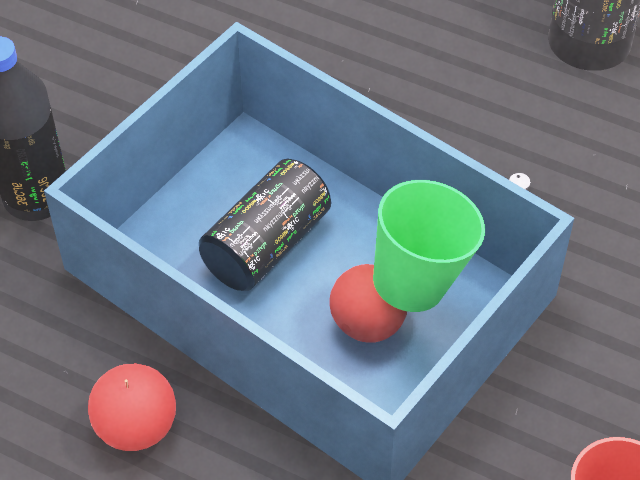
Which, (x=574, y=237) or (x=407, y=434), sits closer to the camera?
(x=407, y=434)

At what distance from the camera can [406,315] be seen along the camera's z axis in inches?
49.83

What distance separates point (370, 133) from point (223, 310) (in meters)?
0.254

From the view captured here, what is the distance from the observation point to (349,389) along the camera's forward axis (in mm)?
1124

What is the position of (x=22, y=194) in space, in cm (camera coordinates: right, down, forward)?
(-28.0, -4.3, 133.8)

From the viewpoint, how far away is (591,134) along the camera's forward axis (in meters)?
1.433

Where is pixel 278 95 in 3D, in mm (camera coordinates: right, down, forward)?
(-40, -140, 1384)

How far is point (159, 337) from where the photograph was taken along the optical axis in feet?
4.246

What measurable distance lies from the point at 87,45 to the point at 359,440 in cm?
57.9

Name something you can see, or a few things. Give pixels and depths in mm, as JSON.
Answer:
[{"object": "can", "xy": [265, 224], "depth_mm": 1287}]

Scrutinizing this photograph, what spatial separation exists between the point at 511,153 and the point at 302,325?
0.291 metres

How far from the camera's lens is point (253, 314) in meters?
1.305

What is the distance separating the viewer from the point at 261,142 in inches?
56.10

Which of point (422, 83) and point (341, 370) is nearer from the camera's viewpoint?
point (341, 370)

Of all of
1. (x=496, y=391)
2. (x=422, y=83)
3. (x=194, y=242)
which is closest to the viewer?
(x=496, y=391)

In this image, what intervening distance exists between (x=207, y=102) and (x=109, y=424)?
35.4 cm

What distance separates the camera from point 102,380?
3.932 ft

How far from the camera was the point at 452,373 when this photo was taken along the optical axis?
3.802 feet
